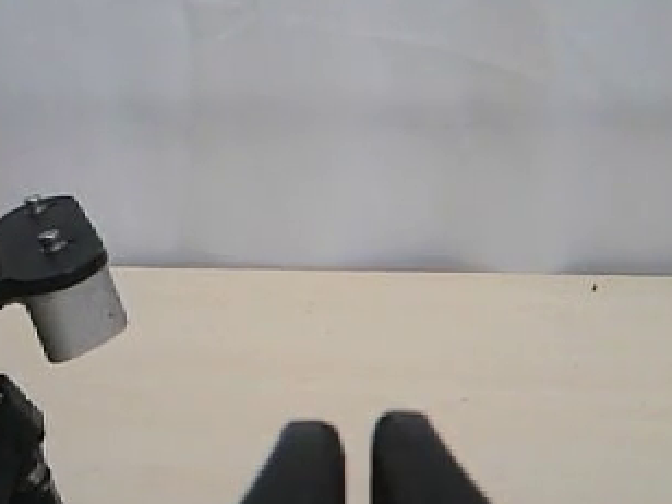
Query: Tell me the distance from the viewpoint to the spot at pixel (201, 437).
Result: The depth is 21.5 inches.
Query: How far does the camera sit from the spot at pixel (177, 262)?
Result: Somewhere near 28.5 inches.
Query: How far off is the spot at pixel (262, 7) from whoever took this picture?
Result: Maybe 25.7 inches.
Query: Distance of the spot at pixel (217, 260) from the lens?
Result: Depth: 28.4 inches.
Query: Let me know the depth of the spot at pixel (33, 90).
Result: Looks like 26.7 inches.
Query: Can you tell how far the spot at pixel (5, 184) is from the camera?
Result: That's 27.8 inches.
